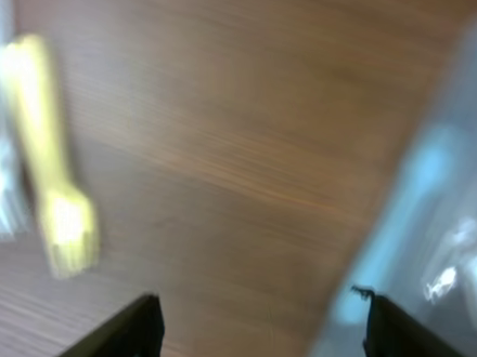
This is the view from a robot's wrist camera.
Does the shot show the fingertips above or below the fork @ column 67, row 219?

below

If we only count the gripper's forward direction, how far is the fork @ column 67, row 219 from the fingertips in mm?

131

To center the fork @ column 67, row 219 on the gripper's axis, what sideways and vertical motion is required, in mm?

left by 135; down by 52

